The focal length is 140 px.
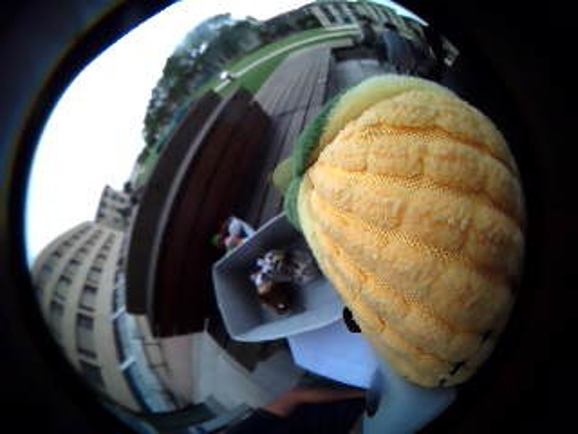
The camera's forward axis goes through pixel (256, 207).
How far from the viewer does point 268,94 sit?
1.684 m

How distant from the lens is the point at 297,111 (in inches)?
46.29

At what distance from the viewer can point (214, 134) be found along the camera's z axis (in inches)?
39.59

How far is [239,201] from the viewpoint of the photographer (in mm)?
1141

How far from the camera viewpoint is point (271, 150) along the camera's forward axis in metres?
1.153

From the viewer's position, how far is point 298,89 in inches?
52.47

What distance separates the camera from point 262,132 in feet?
4.475

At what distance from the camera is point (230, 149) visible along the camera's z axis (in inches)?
43.69

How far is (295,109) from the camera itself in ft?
3.965

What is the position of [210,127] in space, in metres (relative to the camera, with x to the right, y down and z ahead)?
(-0.367, -0.636, 0.983)

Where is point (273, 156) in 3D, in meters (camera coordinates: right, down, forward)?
(0.139, -0.424, 1.114)
